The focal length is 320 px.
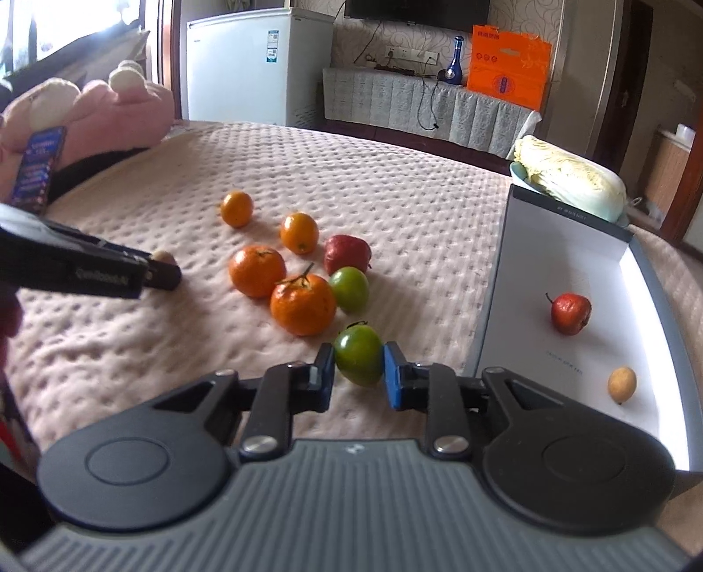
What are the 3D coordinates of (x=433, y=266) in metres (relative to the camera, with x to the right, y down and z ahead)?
(0.065, -0.003, 0.267)

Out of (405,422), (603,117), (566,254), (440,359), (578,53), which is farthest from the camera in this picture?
(603,117)

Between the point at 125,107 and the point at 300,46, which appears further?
the point at 300,46

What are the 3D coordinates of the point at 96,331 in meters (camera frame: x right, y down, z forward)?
(-0.180, 0.042, 0.171)

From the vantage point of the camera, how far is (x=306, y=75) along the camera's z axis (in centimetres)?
168.7

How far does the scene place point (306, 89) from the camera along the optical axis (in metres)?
1.751

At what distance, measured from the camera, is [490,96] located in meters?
1.393

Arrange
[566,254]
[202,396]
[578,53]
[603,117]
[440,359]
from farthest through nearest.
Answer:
[603,117], [578,53], [566,254], [440,359], [202,396]

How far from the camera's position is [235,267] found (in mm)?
208

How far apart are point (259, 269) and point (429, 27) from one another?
215.1 cm

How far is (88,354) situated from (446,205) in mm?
373

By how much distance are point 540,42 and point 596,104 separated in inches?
27.68

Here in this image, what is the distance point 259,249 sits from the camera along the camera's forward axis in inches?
8.46

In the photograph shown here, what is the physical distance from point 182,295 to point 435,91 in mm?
1685

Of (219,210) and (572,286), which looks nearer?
(572,286)

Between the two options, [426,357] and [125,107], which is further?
[125,107]

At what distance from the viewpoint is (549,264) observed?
0.919ft

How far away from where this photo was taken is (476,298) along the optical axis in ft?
0.783

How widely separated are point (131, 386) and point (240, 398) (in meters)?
0.119

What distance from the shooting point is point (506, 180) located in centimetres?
46.1

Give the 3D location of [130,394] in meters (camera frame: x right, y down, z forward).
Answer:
(-0.127, 0.070, 0.142)

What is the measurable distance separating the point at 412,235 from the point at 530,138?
312 mm

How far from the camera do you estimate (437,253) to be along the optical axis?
28.4 cm
